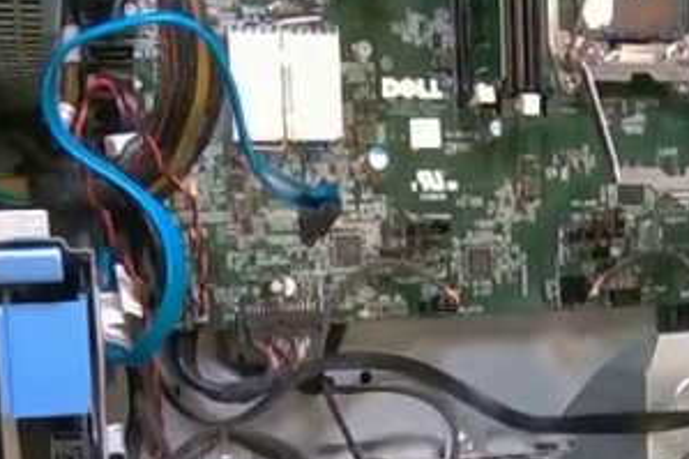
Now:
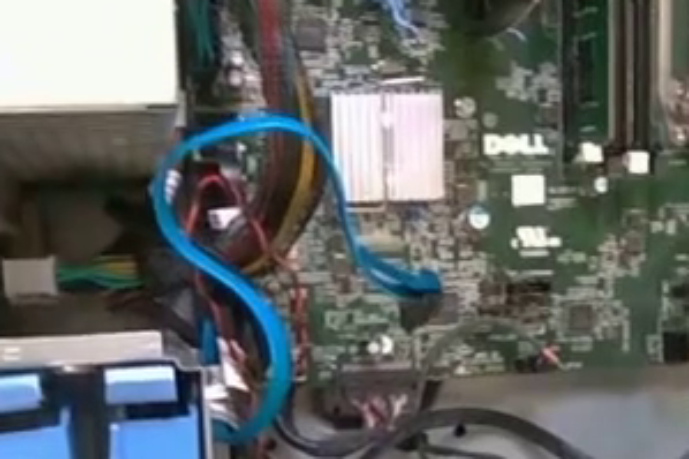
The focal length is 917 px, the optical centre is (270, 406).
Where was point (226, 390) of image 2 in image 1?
[123, 316]
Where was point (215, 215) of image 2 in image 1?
[110, 141]
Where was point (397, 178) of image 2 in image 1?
[296, 118]
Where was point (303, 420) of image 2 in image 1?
[206, 365]
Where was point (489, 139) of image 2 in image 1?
[386, 82]
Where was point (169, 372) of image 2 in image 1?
[56, 253]
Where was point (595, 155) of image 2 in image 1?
[489, 96]
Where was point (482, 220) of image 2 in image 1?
[382, 162]
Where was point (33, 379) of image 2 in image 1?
out of view
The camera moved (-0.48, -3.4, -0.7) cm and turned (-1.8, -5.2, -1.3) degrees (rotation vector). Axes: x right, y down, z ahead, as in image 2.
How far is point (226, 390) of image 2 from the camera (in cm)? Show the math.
In image 1: (123, 316)
Lens distortion: small
Corrected for the turn = (123, 316) rotated by (1.8, 5.2, 1.3) degrees = (209, 286)
Disparity in y = 286 − 390 = -104 px
Pixels from centre = 286 − 406 = -120 px
Depth = (focal length × move down − pixels from centre × move ahead) / disparity = (917 × (-3.4) − (-120) × (-0.7)) / (-104) = (-3117.8 − 84) / (-104) = -3201.8 / (-104) = 30.8 cm
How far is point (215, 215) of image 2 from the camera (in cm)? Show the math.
In image 1: (110, 141)
Lens distortion: small
Corrected for the turn = (110, 141) rotated by (1.8, 5.2, 1.3) degrees = (200, 110)
Disparity in y = 110 − 215 = -105 px
Pixels from centre = 110 − 406 = -296 px
Depth = (focal length × move down − pixels from centre × move ahead) / disparity = (917 × (-3.4) − (-296) × (-0.7)) / (-105) = (-3117.8 − 207.2) / (-105) = -3325 / (-105) = 31.7 cm
